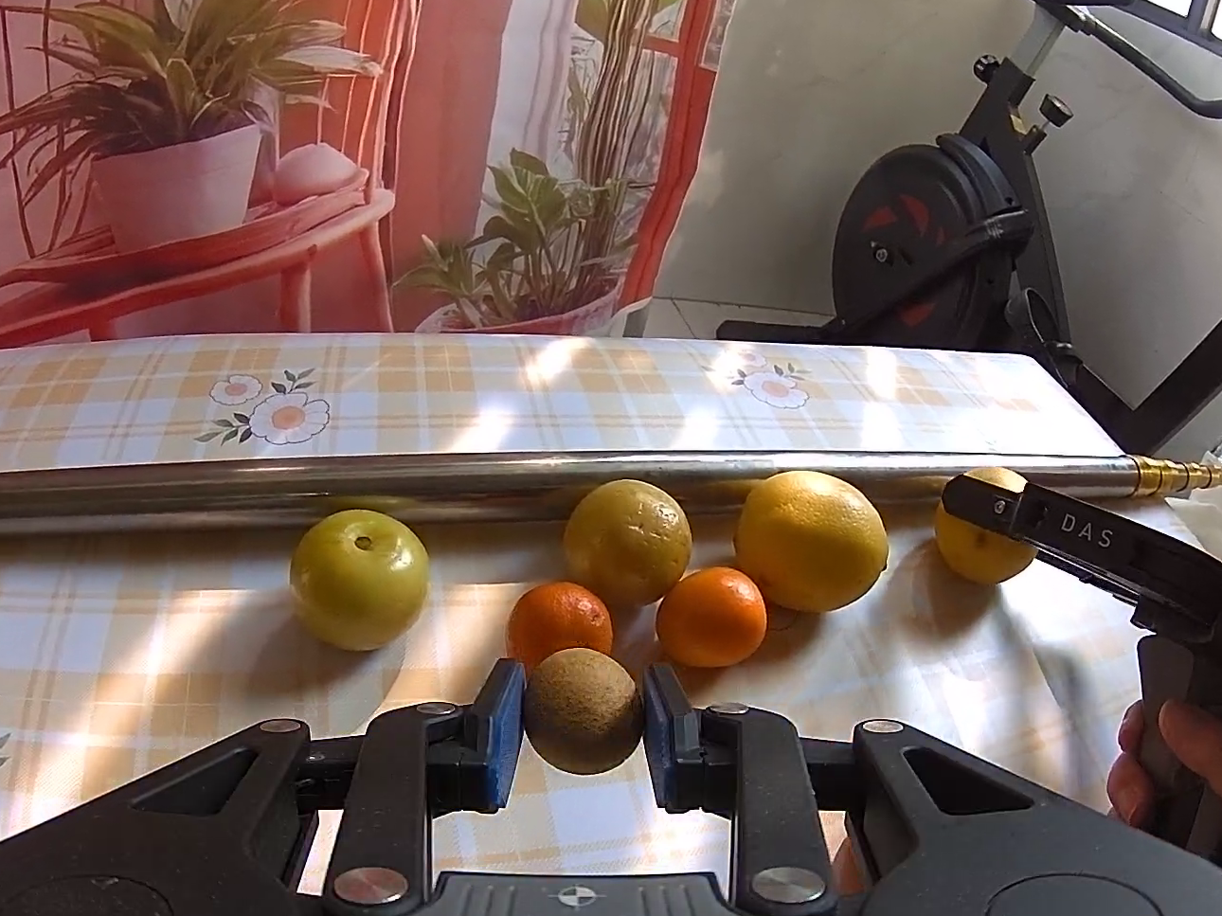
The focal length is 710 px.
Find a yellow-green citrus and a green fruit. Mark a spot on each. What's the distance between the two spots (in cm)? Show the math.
Yellow-green citrus: at (628, 542), depth ≈ 23.9 cm
Green fruit: at (361, 580), depth ≈ 20.9 cm
Offset across the image ≈ 8.4 cm
Depth offset = 23.9 - 20.9 = 3.0 cm
Straight-line distance = sqrt(offset across the image^2 + depth offset^2) = sqrt(8.4^2 + 3.0^2) = 8.9 cm
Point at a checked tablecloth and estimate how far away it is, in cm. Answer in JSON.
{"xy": [72, 627], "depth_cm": 21.0}
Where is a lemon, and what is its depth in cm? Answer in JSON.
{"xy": [977, 551], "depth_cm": 28.4}
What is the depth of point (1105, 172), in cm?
91.4
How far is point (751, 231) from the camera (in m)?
1.381
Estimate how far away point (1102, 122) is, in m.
0.887
